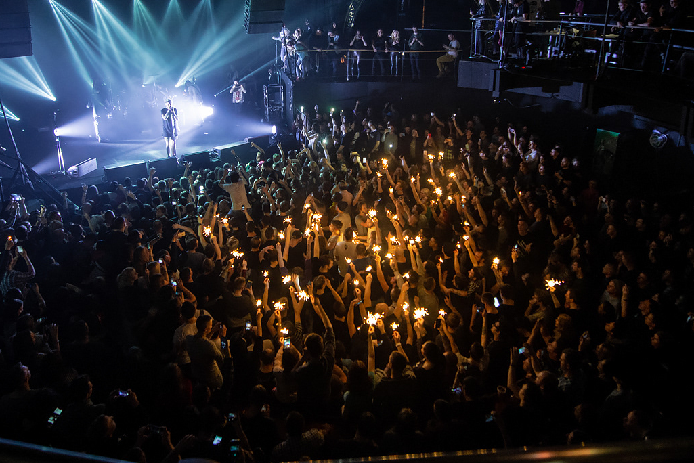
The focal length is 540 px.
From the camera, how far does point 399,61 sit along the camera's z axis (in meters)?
13.7

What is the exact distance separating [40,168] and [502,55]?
36.1ft

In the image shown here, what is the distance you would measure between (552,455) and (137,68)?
1818cm

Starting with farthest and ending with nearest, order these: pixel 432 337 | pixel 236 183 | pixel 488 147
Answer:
pixel 488 147 > pixel 236 183 > pixel 432 337

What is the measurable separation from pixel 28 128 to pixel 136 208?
888 centimetres

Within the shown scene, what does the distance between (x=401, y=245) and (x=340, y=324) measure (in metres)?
1.48

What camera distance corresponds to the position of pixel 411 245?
5.91m

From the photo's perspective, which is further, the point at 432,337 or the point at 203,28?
the point at 203,28

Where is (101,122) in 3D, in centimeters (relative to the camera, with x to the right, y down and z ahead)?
(-742, -330, 1591)

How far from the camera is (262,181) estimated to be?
7754mm

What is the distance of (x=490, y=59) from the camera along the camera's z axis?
33.6ft

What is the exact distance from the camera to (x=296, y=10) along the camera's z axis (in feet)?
55.9

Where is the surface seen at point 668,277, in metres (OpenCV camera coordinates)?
(2.83, 0.40, 4.96)

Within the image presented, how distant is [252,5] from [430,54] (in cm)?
550

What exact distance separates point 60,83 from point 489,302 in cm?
1468

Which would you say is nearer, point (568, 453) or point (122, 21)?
point (568, 453)

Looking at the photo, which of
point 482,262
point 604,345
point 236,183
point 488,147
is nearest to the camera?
point 604,345

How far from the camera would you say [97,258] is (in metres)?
5.52

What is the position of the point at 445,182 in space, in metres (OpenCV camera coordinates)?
(1.55, -0.78, 8.61)

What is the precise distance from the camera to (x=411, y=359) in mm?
4744

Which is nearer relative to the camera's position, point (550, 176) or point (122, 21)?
point (550, 176)

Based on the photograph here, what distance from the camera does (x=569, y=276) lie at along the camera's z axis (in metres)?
5.25

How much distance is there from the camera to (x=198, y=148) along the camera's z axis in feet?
45.9
